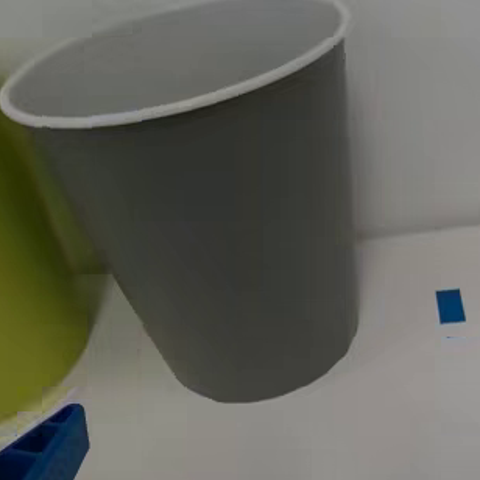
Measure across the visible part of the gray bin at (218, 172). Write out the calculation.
Real size ≈ 26.8 cm
Edges: (173, 12), (183, 384)
Apparent size = √((183 − 173)² + (384 − 12)²) = 372 px
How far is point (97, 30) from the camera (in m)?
0.419
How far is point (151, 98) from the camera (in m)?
0.447
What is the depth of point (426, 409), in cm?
39.9
